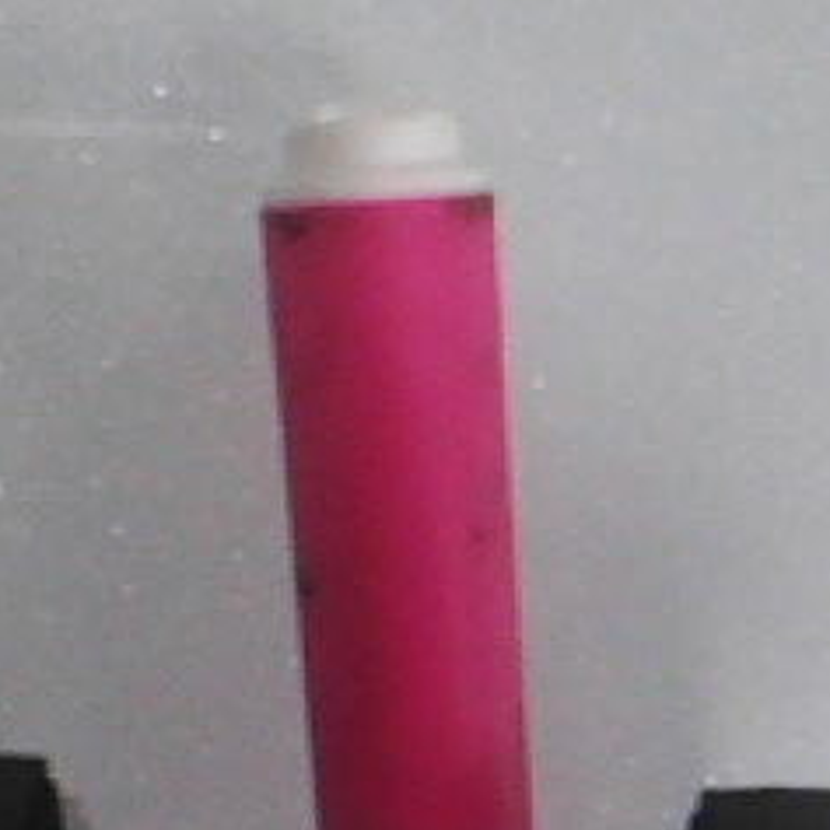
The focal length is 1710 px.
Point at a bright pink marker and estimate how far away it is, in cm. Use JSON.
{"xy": [376, 218], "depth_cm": 11.0}
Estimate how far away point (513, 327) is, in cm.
12.8
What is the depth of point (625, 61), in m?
0.13
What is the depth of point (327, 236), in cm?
11.1
